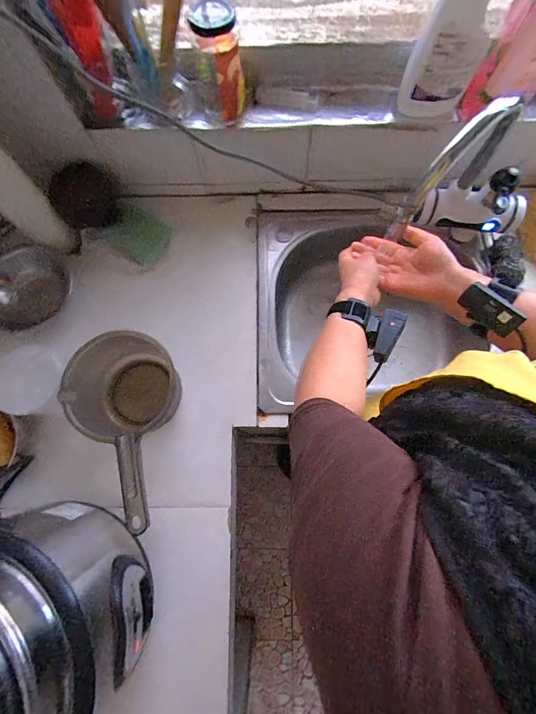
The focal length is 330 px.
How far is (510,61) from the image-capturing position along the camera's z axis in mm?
440

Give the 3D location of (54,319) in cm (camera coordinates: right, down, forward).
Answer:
(-39.9, -7.1, 60.9)

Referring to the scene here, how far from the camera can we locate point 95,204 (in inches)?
23.39

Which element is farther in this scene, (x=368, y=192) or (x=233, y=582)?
(x=368, y=192)

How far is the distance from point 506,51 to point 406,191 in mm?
247

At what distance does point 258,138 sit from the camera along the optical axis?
56.0 cm

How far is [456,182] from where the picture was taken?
0.521 meters

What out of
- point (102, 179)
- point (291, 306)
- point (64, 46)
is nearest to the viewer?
point (64, 46)

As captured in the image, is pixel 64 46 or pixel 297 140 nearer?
pixel 64 46

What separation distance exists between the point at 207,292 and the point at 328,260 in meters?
0.274

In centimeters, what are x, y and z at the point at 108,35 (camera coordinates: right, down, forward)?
(-21.9, -44.4, 44.8)

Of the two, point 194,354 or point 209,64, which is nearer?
point 209,64

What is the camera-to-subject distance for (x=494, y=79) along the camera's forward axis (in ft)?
1.533

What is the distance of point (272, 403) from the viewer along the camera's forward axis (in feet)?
1.869

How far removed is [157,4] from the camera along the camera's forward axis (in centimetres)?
41.3

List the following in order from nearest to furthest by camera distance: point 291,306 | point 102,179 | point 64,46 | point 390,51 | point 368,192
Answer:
point 64,46 → point 390,51 → point 102,179 → point 368,192 → point 291,306

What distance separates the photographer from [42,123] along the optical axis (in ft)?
1.663

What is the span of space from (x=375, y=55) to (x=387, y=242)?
27.9 cm

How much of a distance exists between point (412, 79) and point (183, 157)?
388 millimetres

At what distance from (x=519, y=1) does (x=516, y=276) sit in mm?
370

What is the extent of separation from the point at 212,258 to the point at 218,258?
0.51 inches

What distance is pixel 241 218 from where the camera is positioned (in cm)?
65.8

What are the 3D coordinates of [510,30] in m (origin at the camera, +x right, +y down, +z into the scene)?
(0.331, -0.448, 0.444)
